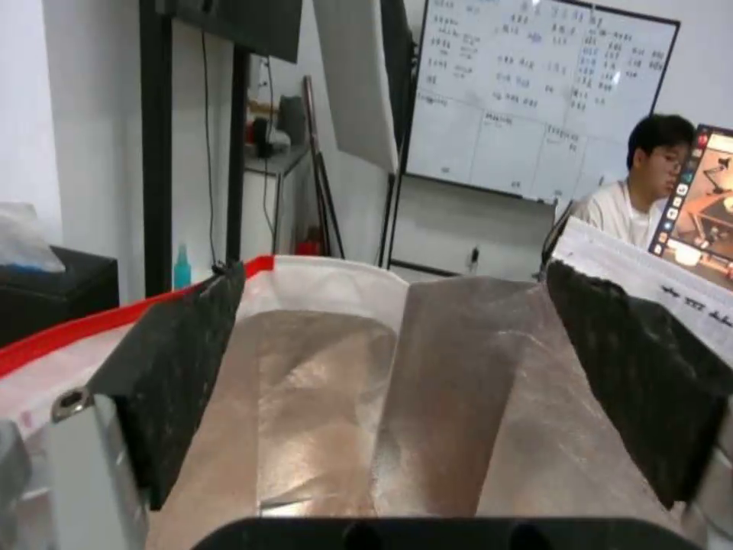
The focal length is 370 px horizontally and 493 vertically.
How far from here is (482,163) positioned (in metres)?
2.529

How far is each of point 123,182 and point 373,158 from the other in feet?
3.544

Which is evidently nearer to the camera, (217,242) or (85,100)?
(85,100)

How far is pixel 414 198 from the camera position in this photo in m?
2.754

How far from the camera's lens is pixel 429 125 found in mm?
2489

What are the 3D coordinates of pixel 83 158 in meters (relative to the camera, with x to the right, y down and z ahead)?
(-0.509, -0.156, 0.660)

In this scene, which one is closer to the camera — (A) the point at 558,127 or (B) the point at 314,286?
(B) the point at 314,286

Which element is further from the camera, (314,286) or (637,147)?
(637,147)

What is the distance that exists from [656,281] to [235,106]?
1254 millimetres

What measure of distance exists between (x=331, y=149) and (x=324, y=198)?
283 mm

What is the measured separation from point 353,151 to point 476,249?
1.420 metres

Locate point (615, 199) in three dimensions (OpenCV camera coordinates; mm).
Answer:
(1121, -254, 1680)

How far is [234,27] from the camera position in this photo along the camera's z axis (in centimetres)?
85.1

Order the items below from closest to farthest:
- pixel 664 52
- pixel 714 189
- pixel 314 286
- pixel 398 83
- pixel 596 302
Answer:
pixel 596 302 < pixel 314 286 < pixel 714 189 < pixel 398 83 < pixel 664 52

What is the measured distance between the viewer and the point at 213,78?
113.2cm

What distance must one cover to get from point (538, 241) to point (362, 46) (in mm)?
2004

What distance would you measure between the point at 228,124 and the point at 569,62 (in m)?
2.190

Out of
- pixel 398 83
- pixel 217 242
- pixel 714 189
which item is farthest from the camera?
pixel 398 83

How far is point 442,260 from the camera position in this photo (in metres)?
2.901

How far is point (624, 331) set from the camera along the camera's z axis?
0.305 ft

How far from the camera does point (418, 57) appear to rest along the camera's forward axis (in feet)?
7.784

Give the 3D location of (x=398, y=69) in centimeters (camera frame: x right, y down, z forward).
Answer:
(13.3, -66.6, 160.7)

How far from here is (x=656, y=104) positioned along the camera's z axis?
8.177 ft
